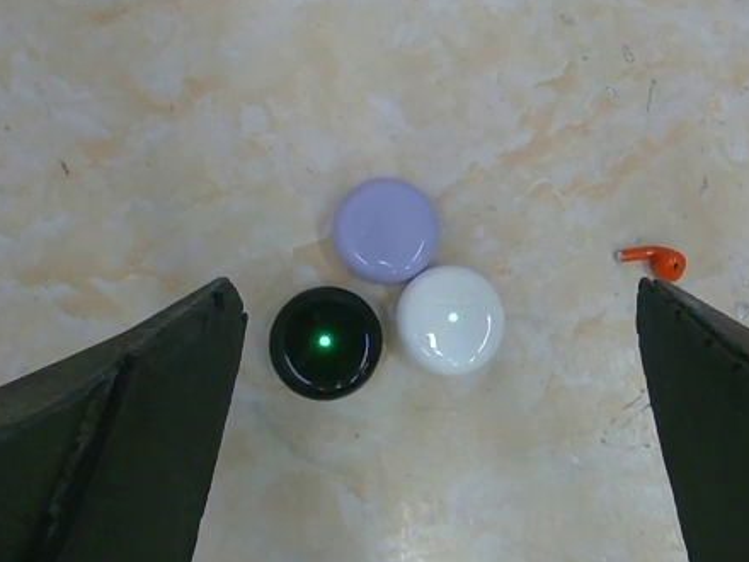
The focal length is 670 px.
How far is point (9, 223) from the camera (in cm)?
30.2
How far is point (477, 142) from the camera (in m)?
0.337
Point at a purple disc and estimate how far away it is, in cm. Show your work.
Pixel: (385, 232)
Opposite edges: (349, 193), (424, 268)
Size in pixels = √((424 - 349)² + (268 - 193)²) = 106 px
True size ≈ 4.8 cm
Depth = focal length × true size / size in pixels = 670 × 4.8 / 106 = 30.3 cm
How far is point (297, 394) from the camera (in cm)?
29.7
